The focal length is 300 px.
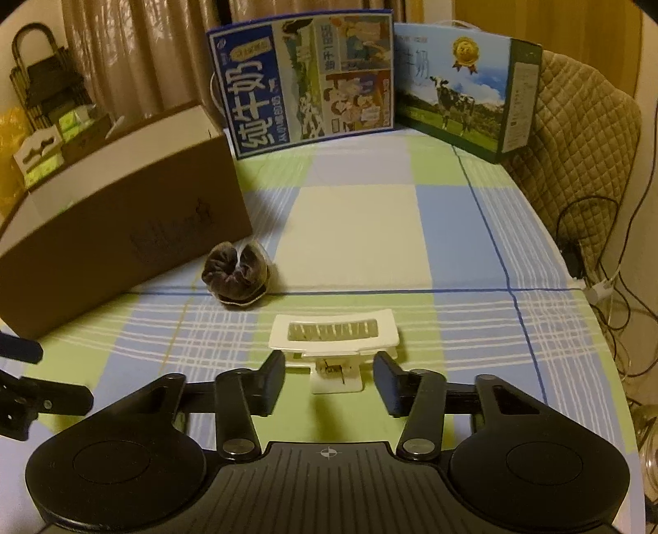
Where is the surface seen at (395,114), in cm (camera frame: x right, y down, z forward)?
(12.6, -31.9, 51.1)

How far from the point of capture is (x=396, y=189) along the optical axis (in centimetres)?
36.4

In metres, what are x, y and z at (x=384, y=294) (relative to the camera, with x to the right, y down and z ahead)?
(0.047, 0.009, 0.258)

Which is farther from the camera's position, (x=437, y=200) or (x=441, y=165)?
(x=441, y=165)

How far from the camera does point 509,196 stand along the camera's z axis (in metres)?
0.34

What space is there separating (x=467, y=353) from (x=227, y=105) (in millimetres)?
451

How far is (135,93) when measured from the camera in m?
1.24

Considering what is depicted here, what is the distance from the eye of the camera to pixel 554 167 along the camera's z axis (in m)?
0.50

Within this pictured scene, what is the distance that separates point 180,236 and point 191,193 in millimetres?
49

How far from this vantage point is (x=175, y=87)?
1261mm

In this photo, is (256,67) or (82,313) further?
(256,67)

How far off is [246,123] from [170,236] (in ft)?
0.83

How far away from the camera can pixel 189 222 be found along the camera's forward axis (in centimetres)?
27.8

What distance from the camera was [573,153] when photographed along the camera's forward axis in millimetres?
470

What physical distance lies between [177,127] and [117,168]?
12.2 cm

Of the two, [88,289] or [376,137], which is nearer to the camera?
[88,289]

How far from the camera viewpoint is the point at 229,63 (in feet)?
1.12

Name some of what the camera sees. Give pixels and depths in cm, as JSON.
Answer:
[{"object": "white plastic hair clip", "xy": [334, 337], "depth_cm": 20.9}]
